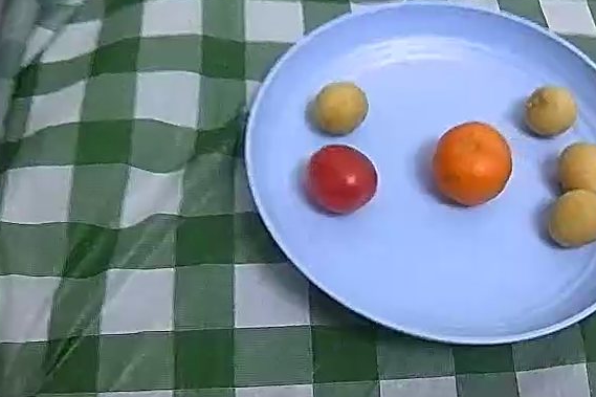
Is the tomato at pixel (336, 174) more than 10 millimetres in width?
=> yep
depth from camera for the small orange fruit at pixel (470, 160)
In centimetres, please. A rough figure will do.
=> Maybe 34 centimetres.
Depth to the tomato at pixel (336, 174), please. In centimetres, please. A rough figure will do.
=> 34 centimetres from the camera.
